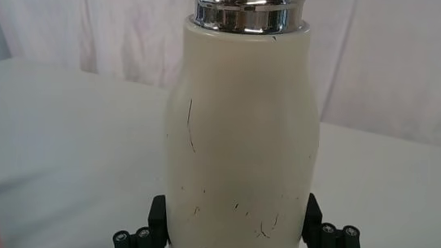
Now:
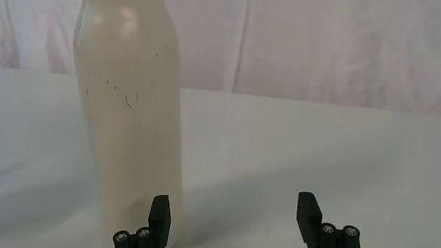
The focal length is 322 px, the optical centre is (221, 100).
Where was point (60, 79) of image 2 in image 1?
[132, 88]
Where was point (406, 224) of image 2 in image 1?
out of view
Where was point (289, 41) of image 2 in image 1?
[401, 64]
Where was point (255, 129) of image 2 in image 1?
[355, 185]
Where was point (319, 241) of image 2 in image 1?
on the gripper
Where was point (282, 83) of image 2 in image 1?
[386, 114]
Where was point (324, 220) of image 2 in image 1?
out of view
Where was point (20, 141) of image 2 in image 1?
[84, 172]
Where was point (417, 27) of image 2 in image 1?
out of view
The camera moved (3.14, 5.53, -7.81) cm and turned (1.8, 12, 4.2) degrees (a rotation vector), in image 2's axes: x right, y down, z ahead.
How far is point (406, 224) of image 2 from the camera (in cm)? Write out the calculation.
In image 1: out of view, so can't triangulate
Depth ≈ 28.1 cm
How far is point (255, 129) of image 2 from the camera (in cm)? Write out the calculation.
In image 1: (355, 185)
Lens distortion: small
With the camera's turn undone = (355, 185) rotated by (-1.8, -12, -4.2) degrees = (288, 183)
Shift in y = 183 - 129 = 54 px
Pixels from centre = 183 - 100 = 83 px
Depth = (focal length × move down - pixels from centre × move ahead) / shift = (322 × 5.53 - 83 × (-7.81)) / 54 = (1780.66 - (-648.23)) / 54 = 2428.89 / 54 = 45.0 cm
